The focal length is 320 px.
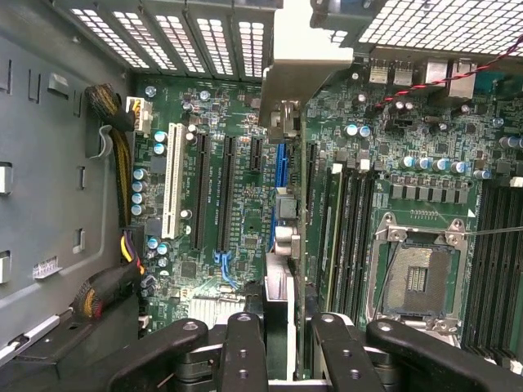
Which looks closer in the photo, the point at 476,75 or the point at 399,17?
the point at 399,17

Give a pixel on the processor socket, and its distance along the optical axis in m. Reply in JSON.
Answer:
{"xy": [418, 278], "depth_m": 0.255}

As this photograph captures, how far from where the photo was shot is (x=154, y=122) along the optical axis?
0.809 feet

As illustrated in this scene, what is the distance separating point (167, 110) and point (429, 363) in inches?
8.99

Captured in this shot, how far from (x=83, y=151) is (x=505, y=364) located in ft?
1.116

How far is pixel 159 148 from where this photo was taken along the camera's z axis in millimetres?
240

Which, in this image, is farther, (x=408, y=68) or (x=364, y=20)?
(x=408, y=68)

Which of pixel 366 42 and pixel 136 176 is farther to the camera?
pixel 136 176

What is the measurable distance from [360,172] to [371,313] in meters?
0.114

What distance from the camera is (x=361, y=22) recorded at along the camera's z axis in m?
0.144

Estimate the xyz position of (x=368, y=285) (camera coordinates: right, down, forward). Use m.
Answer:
(0.085, 0.068, 0.255)

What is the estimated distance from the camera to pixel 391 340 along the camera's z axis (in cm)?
9.6

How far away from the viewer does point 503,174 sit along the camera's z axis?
25.0cm

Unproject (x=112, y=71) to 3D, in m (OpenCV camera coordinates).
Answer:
(-0.100, -0.087, 0.216)

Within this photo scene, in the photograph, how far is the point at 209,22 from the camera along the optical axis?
15.5cm

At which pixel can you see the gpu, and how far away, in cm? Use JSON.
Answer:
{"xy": [289, 246], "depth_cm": 13.2}

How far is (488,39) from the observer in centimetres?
19.0

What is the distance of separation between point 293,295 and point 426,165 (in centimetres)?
17.6

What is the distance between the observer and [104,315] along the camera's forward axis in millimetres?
192
